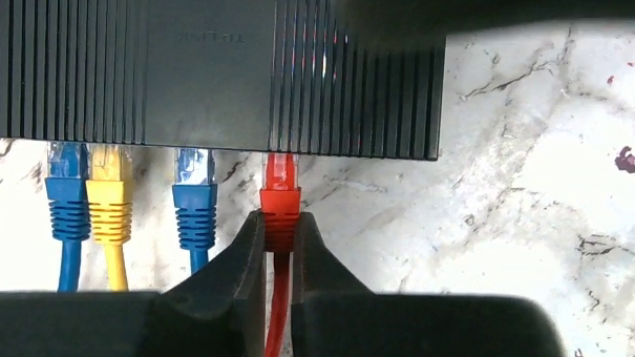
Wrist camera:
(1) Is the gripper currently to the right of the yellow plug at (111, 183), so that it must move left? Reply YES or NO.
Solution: YES
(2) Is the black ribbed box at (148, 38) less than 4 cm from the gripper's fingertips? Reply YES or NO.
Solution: NO
